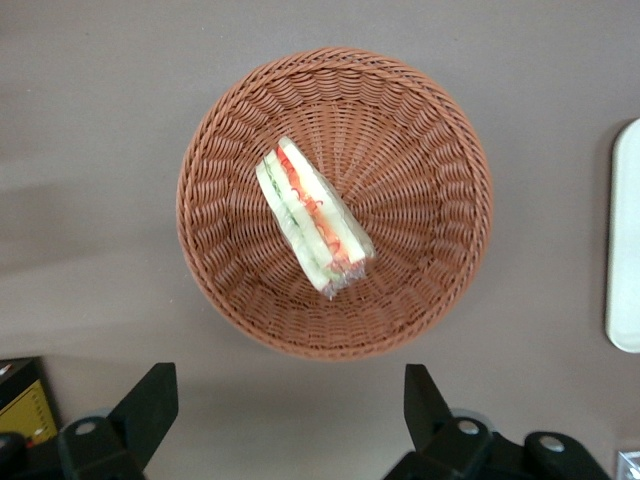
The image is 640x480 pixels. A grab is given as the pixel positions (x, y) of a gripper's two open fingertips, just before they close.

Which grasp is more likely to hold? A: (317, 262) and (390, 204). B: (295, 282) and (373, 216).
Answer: B

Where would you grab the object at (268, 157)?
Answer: [[287, 263], [357, 205]]

